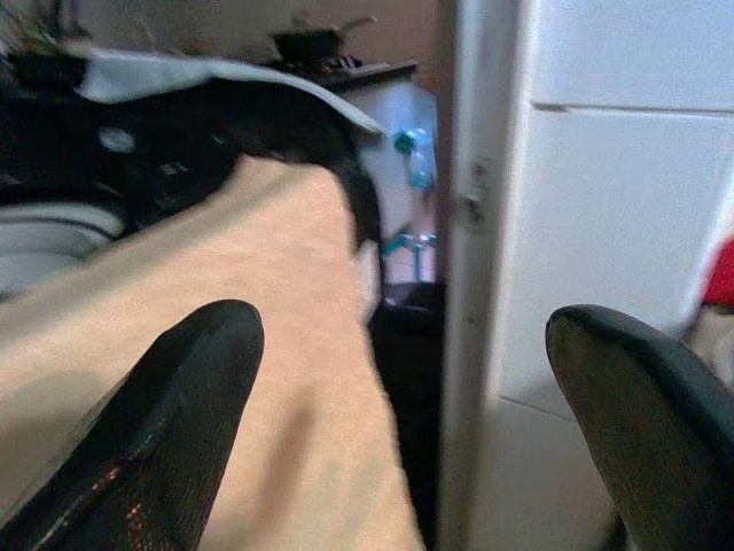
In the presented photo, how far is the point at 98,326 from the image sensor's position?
14.6 cm

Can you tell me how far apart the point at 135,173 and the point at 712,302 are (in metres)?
0.457

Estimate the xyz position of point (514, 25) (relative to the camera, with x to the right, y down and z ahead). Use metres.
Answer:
(0.093, -0.165, 0.303)

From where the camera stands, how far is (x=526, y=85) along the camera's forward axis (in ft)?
1.048

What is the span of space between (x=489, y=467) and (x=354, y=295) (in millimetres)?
333

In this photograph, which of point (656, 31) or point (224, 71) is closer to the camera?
point (656, 31)

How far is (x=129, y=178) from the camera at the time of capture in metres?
0.378

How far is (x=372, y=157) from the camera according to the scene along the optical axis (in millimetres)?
311

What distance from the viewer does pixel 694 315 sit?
0.348m

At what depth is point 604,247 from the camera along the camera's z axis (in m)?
0.346

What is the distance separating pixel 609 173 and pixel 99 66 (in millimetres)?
409

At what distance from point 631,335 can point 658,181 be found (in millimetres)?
287

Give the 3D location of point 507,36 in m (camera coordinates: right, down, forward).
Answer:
(0.090, -0.160, 0.308)

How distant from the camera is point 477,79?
1.073ft

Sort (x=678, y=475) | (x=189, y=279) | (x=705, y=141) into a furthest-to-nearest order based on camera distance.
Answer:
(x=705, y=141) > (x=189, y=279) > (x=678, y=475)

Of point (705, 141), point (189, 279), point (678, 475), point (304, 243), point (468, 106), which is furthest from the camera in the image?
point (468, 106)

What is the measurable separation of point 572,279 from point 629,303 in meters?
0.044

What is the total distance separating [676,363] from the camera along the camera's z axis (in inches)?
2.71

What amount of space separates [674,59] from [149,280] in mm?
312

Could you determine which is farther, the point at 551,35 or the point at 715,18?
the point at 551,35

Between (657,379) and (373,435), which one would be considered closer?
(657,379)

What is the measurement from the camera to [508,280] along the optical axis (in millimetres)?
397

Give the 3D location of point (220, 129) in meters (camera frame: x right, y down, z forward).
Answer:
(-0.105, -0.103, 0.322)
